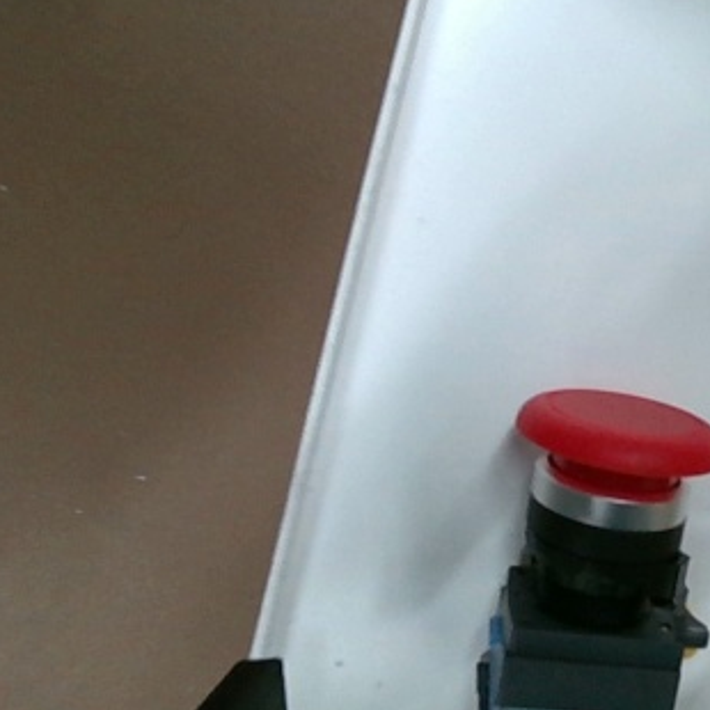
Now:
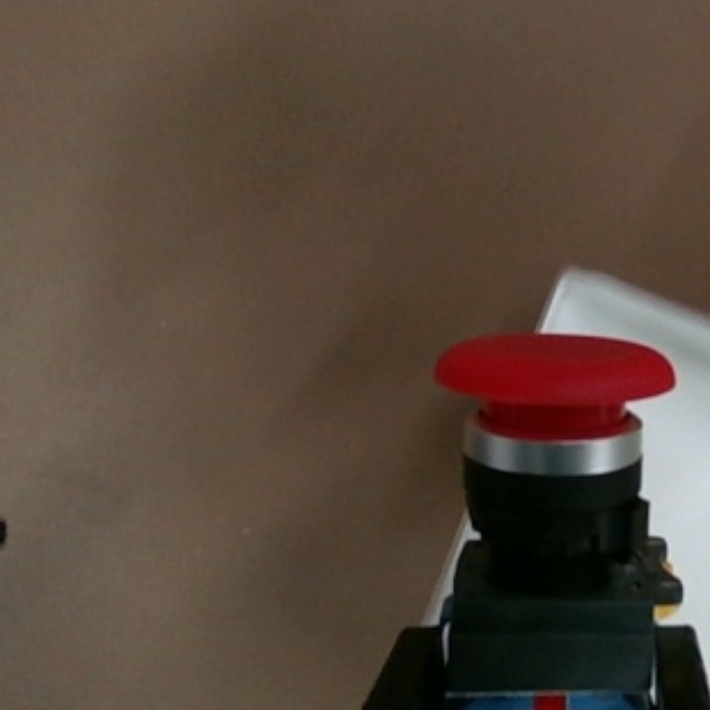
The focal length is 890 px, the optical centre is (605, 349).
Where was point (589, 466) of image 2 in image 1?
moved
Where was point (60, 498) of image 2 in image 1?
out of view
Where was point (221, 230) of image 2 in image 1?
[72, 51]
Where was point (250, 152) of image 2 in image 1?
out of view
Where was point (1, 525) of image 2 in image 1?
out of view
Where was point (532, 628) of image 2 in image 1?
moved
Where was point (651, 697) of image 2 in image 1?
on the gripper
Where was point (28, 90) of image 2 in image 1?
out of view
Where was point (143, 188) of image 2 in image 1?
out of view
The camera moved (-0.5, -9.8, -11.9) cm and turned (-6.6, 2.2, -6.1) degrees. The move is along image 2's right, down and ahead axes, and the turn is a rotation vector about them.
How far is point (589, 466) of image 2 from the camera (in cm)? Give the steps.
Match in image 1: it moved, so can't triangulate
Depth ≈ 13.3 cm
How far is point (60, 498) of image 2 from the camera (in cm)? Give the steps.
Match in image 1: out of view, so can't triangulate
Depth ≈ 41.6 cm
